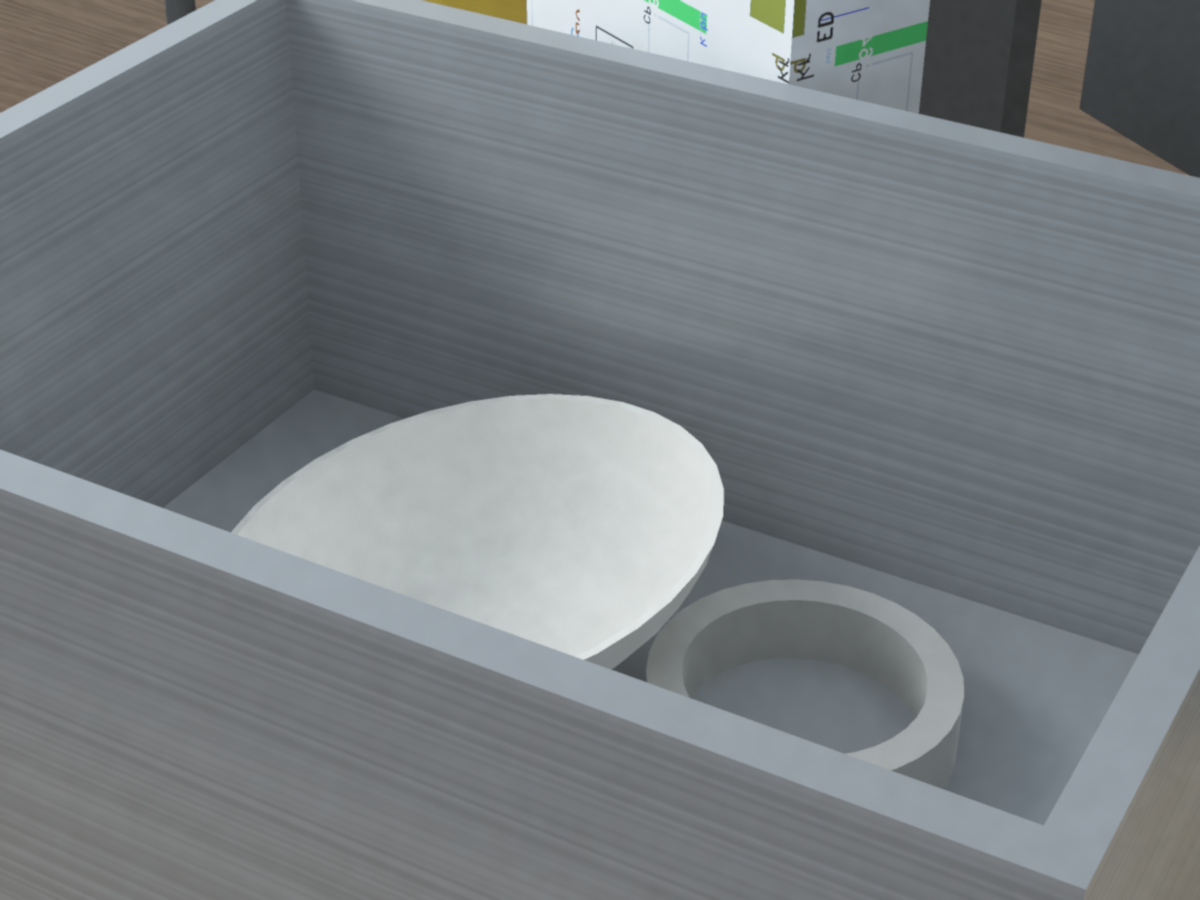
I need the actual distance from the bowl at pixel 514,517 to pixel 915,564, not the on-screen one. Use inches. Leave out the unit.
5.5

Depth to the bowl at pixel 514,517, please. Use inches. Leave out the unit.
29.6

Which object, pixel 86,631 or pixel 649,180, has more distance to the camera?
pixel 649,180

